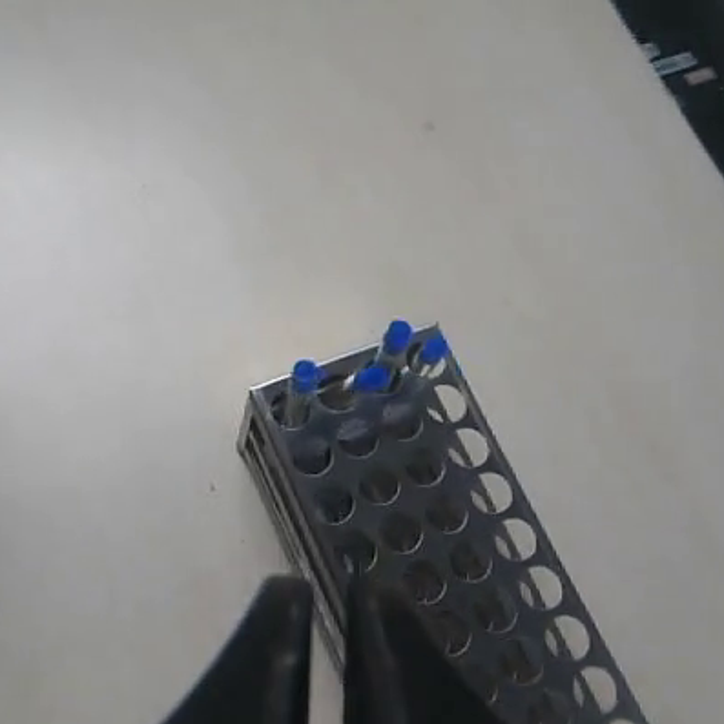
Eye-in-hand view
* **the rack at x=504, y=568 lateral position vs fingertips (cm; positive means right):** 8.5
* **lateral correction for the tubes at x=374, y=382:** right
* **approach-axis distance from the fingertips to the rack at x=504, y=568 (cm):** 28.0
* **depth reading for the tubes at x=374, y=382 (cm):** 44.9
